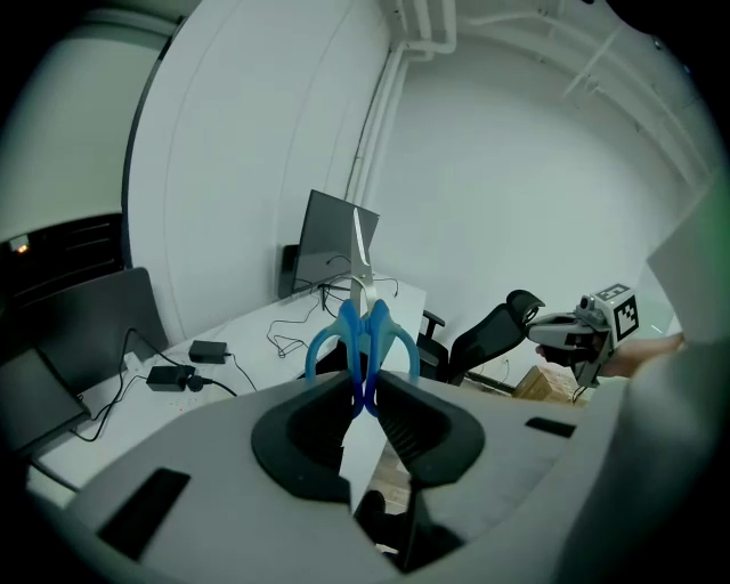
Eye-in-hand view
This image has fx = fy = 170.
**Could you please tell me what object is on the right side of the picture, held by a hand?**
It is a grey and black handheld device with a black-and-white square marker on it.

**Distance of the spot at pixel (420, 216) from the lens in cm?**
131.4

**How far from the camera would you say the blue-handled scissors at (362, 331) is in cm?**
11.3

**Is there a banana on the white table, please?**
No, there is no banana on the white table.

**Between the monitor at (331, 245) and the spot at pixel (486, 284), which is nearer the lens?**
monitor at (331, 245)

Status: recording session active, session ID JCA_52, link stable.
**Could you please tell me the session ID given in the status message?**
JCA_52

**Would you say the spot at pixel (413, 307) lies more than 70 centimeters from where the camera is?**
Yes.

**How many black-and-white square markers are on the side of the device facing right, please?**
There is one black-and-white square marker on that side.

